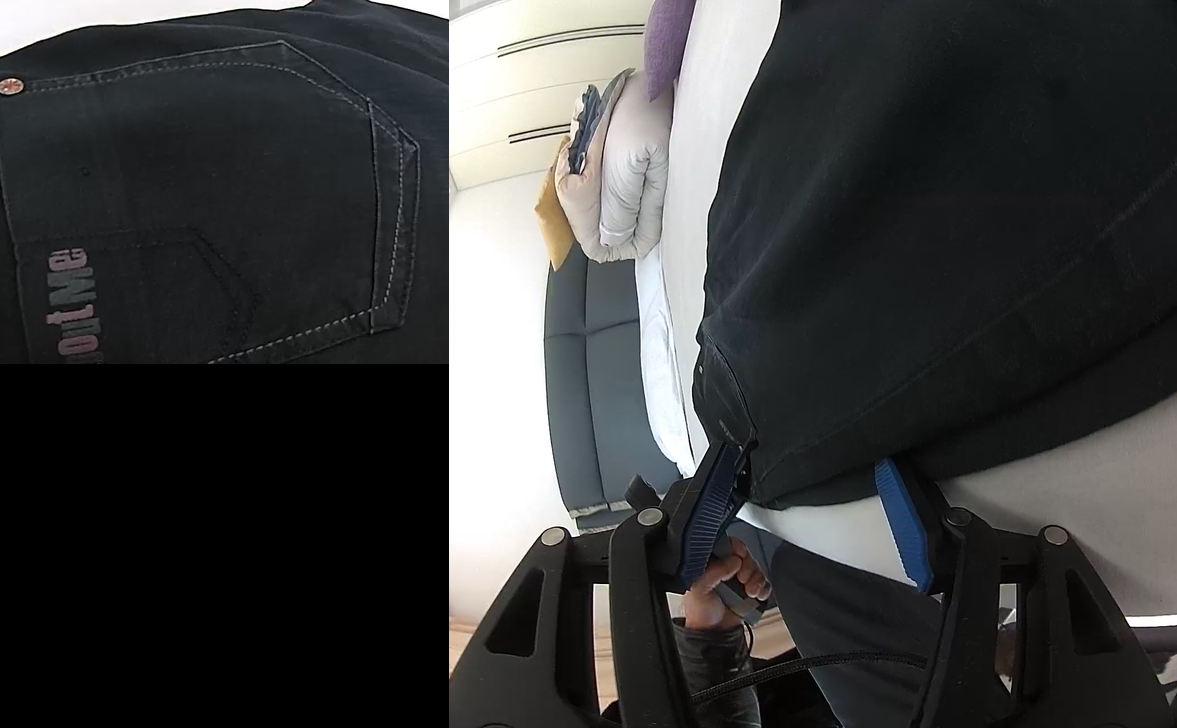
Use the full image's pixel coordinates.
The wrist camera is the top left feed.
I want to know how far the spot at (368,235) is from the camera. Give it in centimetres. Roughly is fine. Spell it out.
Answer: fifteen centimetres
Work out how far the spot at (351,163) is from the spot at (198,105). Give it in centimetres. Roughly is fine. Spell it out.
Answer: six centimetres
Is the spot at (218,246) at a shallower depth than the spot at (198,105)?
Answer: yep
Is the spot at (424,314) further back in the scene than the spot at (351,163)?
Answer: nope
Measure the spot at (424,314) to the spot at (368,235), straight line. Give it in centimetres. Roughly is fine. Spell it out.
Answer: four centimetres
